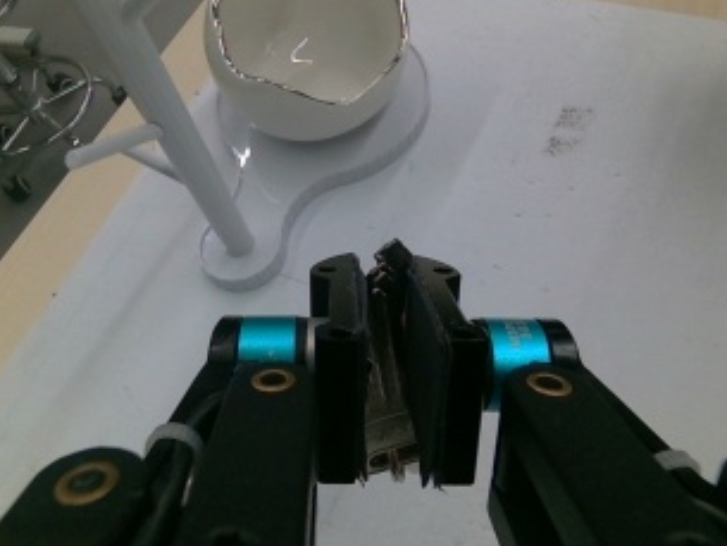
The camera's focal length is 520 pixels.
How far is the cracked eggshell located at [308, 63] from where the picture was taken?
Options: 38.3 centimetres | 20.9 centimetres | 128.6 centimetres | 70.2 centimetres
38.3 centimetres
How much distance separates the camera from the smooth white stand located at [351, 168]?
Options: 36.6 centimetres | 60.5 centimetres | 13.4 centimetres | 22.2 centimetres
36.6 centimetres
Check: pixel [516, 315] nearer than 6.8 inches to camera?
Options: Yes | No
No
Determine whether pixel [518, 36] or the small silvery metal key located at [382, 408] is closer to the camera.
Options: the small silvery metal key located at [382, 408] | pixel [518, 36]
the small silvery metal key located at [382, 408]
